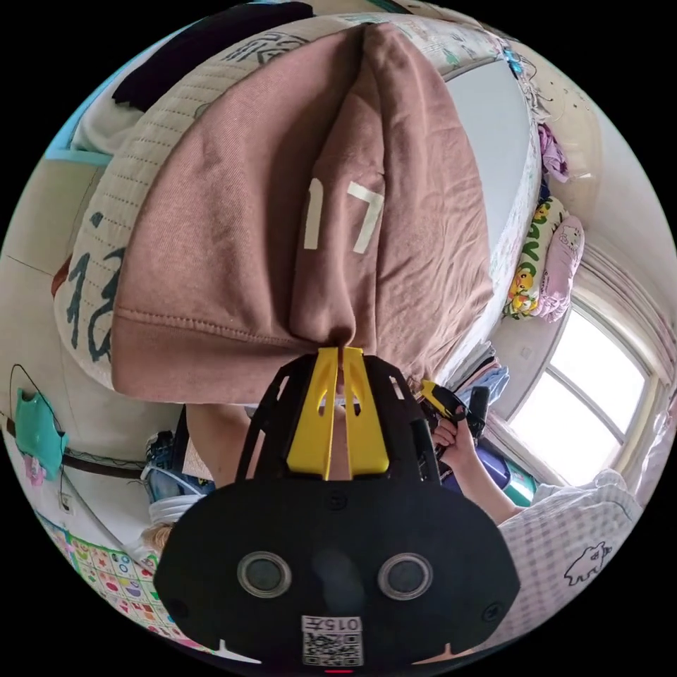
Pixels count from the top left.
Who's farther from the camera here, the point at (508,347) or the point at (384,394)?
point at (508,347)
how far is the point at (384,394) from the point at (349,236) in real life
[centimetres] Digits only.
9.0
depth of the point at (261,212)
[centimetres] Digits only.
7.7
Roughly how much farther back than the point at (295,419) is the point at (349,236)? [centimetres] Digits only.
3.0
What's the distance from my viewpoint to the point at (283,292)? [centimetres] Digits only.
10.8
